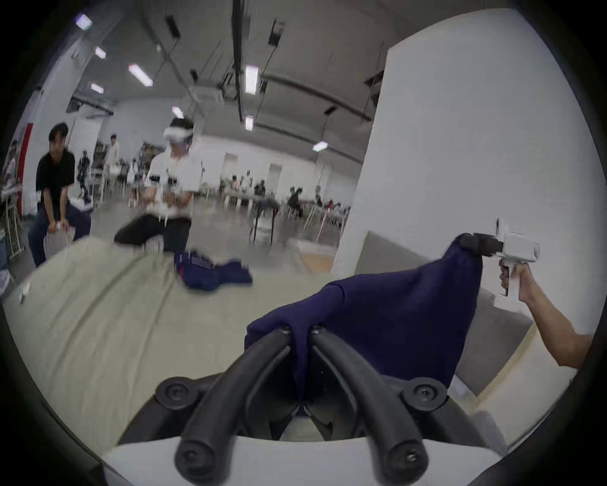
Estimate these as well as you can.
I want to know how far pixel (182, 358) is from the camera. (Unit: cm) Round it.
It's 36 cm away.
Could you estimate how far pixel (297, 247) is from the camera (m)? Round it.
About 3.48 m.
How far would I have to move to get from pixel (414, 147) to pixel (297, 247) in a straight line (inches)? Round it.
Best guess: 108 in.
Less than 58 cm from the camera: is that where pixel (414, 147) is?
No
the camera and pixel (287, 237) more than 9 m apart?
No
